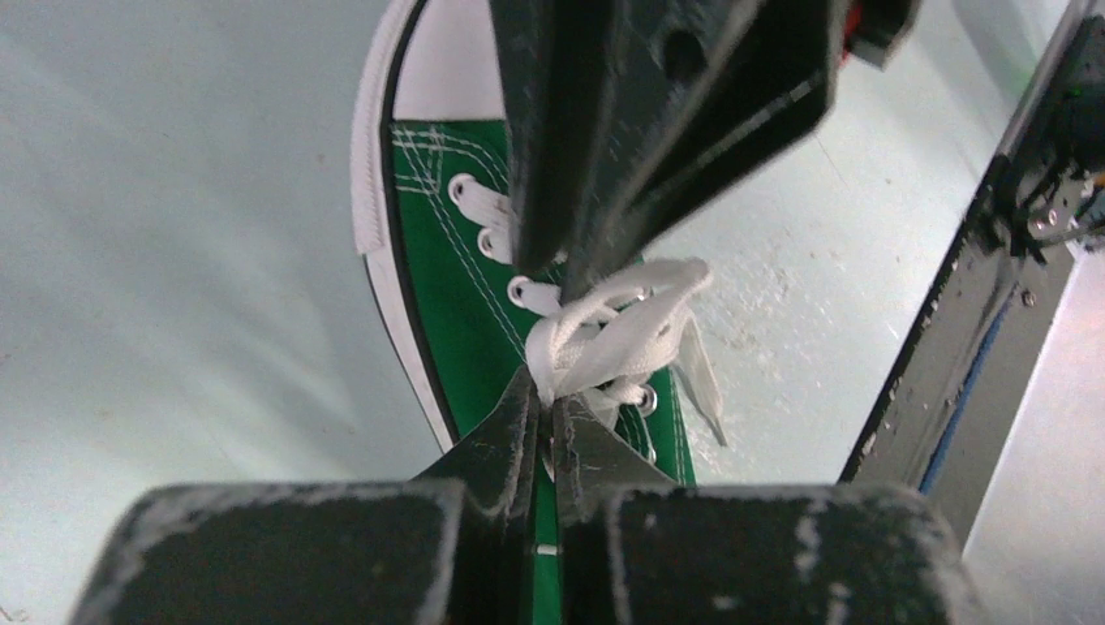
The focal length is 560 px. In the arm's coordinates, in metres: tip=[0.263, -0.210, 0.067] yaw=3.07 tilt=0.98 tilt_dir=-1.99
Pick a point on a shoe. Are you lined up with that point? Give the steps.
Shoe: pixel (461, 311)
Where the gripper would land, going straight down: (473, 365)
Gap right in the picture ≈ -0.014 m
Gap up in the picture ≈ 0.019 m
Picture right, in the arm's axes = (cos(yaw), sin(yaw)) = (cos(3.07), sin(3.07)) = (-0.997, 0.072)
Picture up, in the arm's axes = (-sin(yaw), cos(yaw)) = (-0.072, -0.997)
Move = gap right × picture right + gap up × picture up = -0.014 × (-0.997, 0.072) + 0.019 × (-0.072, -0.997) = (0.013, -0.020) m
New position = tip + move = (0.263, -0.210) + (0.013, -0.020) = (0.276, -0.230) m
Distance to move = √(0.013² + (-0.020)²) = 0.024 m
Lined up (within 0.02 m)? 0.024 ≥ 0.02, so no
